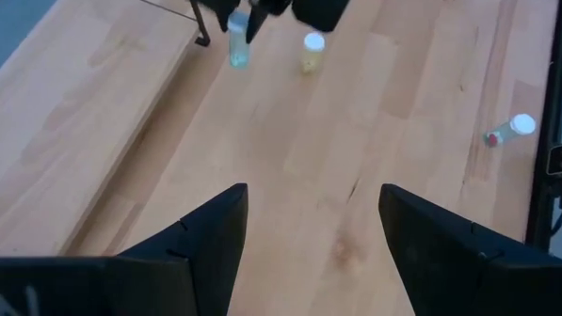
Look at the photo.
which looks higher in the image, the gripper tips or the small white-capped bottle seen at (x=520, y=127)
The small white-capped bottle seen at (x=520, y=127)
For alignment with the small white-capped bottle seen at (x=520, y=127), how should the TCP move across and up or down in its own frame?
Right: 281 mm, down: 47 mm
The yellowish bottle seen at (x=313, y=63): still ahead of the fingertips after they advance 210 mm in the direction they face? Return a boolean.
True
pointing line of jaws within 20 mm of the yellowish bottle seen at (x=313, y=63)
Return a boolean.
False
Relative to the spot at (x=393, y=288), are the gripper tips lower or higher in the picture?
Higher
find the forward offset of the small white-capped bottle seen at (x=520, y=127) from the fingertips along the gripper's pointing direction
Around 266 mm
